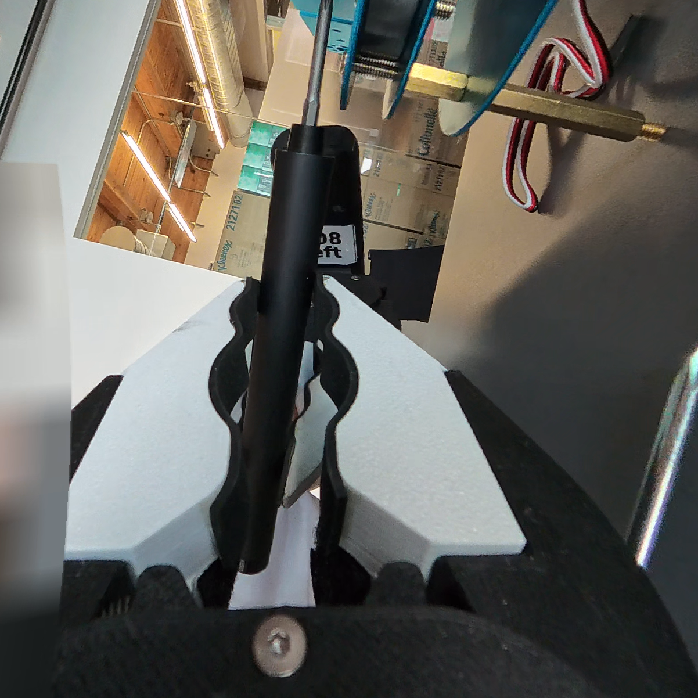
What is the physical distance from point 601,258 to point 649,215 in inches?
0.64

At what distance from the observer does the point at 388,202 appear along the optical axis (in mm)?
2507

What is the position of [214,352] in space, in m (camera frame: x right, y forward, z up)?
(-0.029, 0.097, -0.001)

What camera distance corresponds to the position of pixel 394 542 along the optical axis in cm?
6.9

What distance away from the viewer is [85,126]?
88.58 inches

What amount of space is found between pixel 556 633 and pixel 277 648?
3.3 centimetres

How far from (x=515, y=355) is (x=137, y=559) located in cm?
13.5

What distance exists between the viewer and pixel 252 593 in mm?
294

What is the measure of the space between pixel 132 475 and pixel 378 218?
2536 mm

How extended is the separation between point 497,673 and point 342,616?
0.64 inches

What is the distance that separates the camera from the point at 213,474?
7.3 cm

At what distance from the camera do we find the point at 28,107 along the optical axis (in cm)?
221.5

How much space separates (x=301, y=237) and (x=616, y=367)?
83 millimetres

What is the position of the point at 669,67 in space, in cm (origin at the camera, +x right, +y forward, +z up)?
(7.7, 12.2, 6.9)

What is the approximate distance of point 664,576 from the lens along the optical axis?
3.64 inches

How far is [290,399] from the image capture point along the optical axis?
0.14m

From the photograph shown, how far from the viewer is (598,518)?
0.243ft

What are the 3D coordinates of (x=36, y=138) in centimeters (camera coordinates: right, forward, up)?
(-166.6, 221.0, 111.6)
